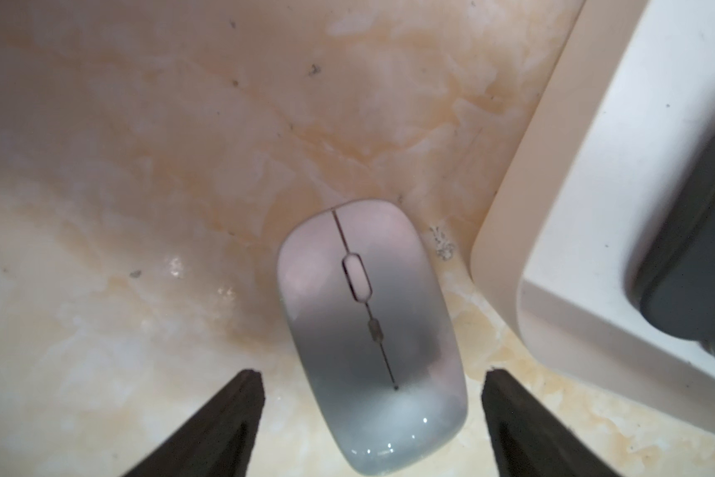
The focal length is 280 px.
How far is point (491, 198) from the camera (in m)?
0.125
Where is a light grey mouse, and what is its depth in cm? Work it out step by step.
Location: (367, 315)
Edge pixels: (328, 210), (420, 459)
Apparent size = sqrt((420 - 328)**2 + (459 - 210)**2) = 265 px
Actual size ~ 8.3 cm
Depth = focal length * actual size / apparent size = 280 * 8.3 / 265 = 8.8 cm
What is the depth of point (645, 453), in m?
0.166
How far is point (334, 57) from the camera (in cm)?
10.6
